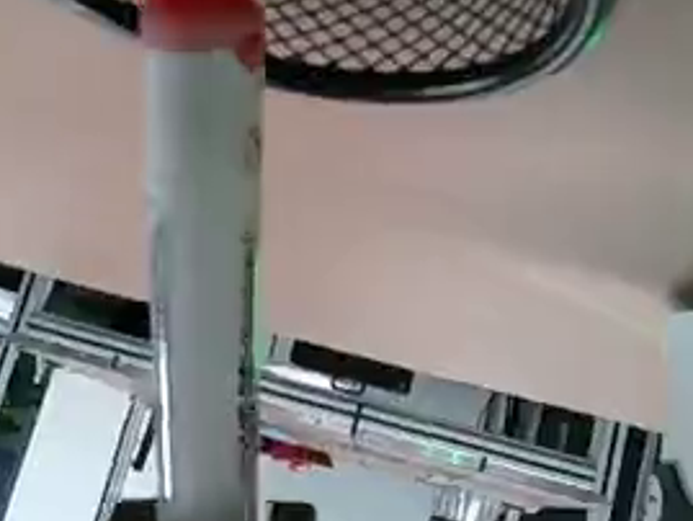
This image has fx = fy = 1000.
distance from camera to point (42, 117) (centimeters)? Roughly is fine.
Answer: 57 cm
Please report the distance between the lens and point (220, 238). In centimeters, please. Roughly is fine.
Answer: 10 cm
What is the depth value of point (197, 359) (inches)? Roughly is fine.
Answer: 4 in
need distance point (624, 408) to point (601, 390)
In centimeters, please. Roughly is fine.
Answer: 9 cm
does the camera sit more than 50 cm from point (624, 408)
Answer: yes
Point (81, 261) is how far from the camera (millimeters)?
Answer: 1128 mm
